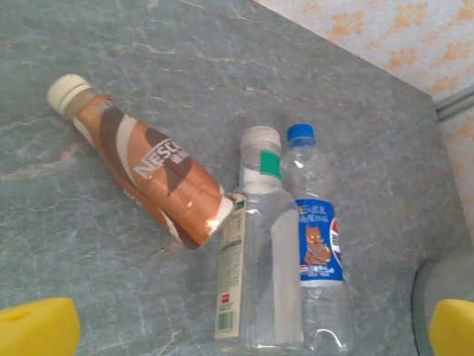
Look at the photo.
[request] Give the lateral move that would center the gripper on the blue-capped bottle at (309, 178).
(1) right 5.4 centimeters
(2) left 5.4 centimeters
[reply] 1
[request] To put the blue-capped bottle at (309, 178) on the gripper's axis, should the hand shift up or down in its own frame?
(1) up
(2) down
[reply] 2
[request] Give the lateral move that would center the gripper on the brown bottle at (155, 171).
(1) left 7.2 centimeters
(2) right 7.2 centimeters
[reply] 1
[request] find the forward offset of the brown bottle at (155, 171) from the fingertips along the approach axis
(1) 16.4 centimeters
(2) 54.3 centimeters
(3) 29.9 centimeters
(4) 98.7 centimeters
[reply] 1
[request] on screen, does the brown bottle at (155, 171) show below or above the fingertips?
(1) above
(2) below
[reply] 1
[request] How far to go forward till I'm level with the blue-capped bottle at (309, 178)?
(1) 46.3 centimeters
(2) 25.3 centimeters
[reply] 2
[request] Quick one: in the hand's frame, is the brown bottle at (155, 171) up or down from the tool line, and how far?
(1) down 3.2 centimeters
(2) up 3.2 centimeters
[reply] 1
